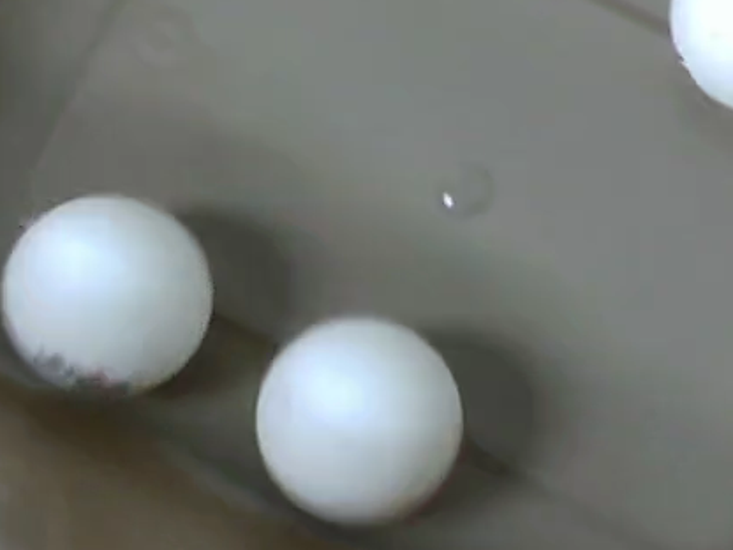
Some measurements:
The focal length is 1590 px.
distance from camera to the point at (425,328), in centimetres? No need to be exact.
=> 33 cm.
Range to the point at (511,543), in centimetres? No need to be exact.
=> 32 cm.
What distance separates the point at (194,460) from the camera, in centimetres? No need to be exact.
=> 33 cm.
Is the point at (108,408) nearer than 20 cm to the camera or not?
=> No.
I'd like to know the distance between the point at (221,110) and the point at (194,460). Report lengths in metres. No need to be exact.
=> 0.08 m.
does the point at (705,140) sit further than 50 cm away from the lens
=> No.
